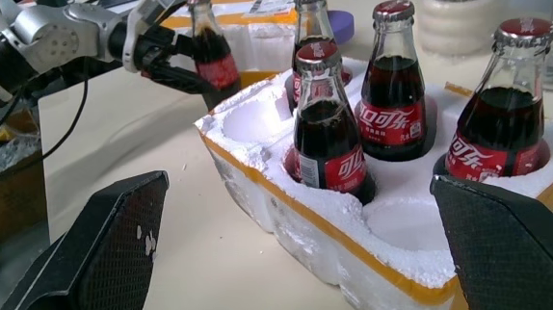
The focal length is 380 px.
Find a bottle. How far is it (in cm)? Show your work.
Pixel: (393, 112)
Opposite edges: (385, 2), (394, 161)
Size in pixels = sqrt((394 - 385)**2 + (161 - 2)**2) = 159 px
Physical size ~ 12.0 cm
Distance = focal length * physical size / size in pixels = 380 * 12.0 / 159 = 28.7 cm
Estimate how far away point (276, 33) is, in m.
0.523
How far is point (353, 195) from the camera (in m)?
0.276
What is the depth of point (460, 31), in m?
0.540
